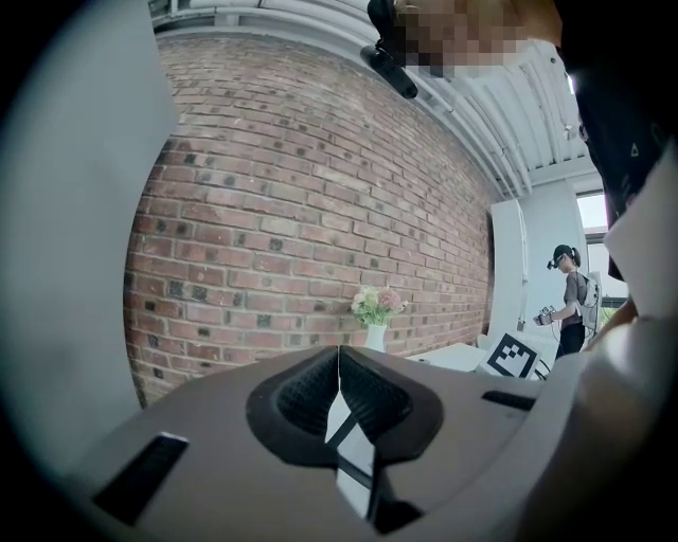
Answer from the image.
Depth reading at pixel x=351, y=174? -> about 60 cm
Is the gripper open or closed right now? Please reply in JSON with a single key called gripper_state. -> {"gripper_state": "closed"}
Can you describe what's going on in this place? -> This is a bright indoor room with a high white ceiling of exposed pipes and beams, seen through a wide-angle camera above a gripper. Flowers stand near a brick wall, and a black-and-white square marker is propped up to the right. In the background, someone with headgear and a backpack is holding a device, while part of another person shows close to the camera.
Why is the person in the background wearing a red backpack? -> The backpack isn't red; it looks light grey or white.
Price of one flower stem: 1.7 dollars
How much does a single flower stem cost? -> 1.7 dollars
